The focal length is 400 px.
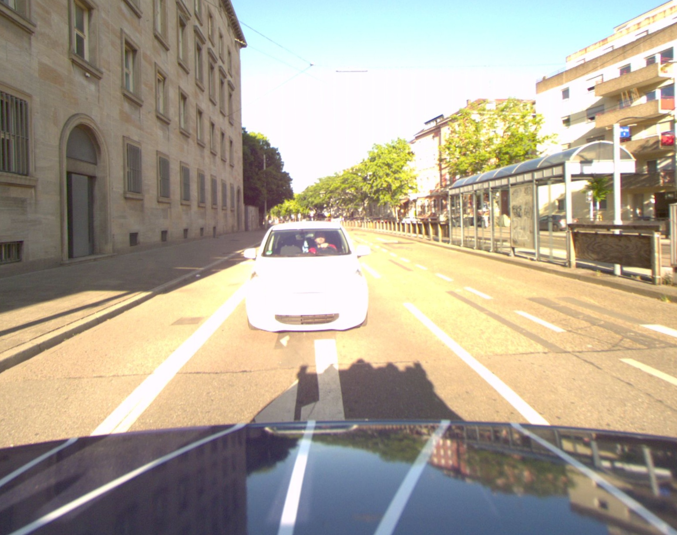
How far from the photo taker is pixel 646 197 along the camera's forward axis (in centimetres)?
3364

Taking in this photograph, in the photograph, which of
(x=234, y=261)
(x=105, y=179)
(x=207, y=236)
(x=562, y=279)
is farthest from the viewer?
(x=207, y=236)

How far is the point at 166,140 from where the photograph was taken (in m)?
18.9

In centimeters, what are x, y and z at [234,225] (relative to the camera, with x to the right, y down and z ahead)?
(-978, -393, 3570)

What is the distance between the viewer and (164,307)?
782 cm

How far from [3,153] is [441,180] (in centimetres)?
5988

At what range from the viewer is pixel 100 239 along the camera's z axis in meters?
13.5

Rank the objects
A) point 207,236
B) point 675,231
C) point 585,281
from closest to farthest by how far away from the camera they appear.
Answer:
point 675,231 → point 585,281 → point 207,236

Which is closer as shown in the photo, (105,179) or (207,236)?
(105,179)

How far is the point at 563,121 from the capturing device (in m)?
40.4

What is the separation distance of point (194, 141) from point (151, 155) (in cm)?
678

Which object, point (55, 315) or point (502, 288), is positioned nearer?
point (55, 315)

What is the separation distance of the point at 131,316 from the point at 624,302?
8.90 m

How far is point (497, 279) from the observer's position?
10052mm

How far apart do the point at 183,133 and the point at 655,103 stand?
3438 centimetres

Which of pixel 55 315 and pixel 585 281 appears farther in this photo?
pixel 585 281

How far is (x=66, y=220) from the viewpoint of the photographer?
447 inches

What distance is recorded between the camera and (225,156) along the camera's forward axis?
105 ft

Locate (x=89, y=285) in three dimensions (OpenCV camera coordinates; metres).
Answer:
(-5.98, 0.41, 9.17)

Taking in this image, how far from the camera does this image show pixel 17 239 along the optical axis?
9.33 metres

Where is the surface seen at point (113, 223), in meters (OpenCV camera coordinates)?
(-8.38, -1.64, 14.00)

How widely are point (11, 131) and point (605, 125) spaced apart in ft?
135

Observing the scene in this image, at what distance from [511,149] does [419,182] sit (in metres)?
22.4
